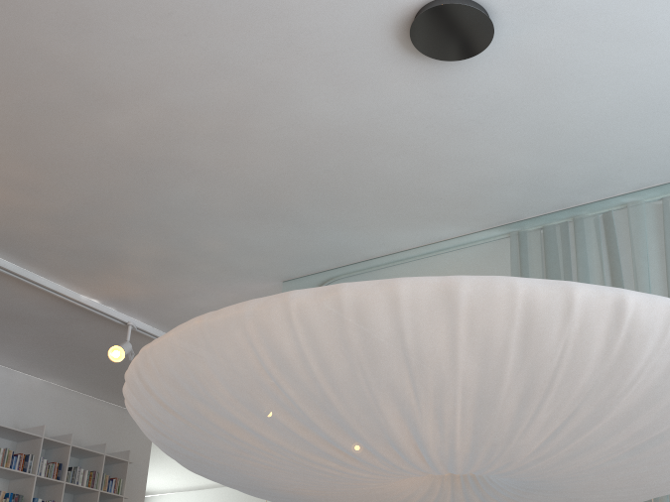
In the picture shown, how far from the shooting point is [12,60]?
9.18 ft

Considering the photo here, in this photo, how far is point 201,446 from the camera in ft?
5.90

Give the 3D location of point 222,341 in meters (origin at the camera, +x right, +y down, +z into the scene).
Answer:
(-0.19, 0.15, 1.50)

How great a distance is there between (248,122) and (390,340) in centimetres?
177

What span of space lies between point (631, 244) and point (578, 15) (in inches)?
41.1

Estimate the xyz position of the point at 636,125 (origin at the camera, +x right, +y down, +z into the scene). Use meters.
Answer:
(1.01, -0.42, 2.90)

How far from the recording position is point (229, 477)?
195cm

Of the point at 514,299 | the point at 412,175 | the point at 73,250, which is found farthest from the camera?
the point at 73,250

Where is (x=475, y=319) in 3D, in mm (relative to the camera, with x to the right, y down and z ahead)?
(219, 107, 1349)

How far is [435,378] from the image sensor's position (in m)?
1.41

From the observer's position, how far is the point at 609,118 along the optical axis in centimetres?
288

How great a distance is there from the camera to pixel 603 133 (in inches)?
116

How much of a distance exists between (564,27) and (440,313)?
145 centimetres

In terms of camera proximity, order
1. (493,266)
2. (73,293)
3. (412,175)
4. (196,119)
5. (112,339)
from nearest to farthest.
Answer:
(196,119) < (412,175) < (493,266) < (73,293) < (112,339)

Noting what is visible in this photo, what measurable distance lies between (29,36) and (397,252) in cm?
173

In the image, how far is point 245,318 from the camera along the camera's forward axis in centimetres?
146

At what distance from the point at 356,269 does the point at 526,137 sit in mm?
1164

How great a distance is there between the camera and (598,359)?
1384mm

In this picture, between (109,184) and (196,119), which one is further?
(109,184)

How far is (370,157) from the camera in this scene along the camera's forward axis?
3.16 m

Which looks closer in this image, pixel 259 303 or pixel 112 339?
pixel 259 303

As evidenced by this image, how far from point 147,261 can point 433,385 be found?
2.78 metres

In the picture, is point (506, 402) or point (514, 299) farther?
point (506, 402)
